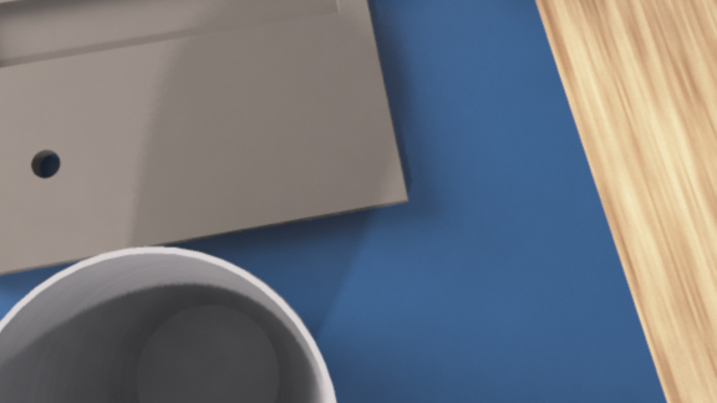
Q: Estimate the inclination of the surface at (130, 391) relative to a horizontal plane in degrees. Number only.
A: 72
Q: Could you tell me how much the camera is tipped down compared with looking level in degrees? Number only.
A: 83
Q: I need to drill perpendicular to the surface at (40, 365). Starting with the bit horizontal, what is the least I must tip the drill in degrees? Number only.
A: 7
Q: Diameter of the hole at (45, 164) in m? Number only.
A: 0.010
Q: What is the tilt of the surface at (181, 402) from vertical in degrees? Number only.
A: 90
